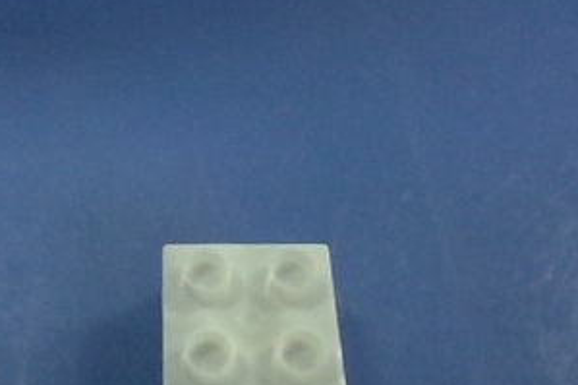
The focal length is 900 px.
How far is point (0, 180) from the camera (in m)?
0.202
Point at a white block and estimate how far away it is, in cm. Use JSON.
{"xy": [248, 312], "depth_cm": 16.3}
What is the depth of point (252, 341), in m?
0.160
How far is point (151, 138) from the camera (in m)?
0.211
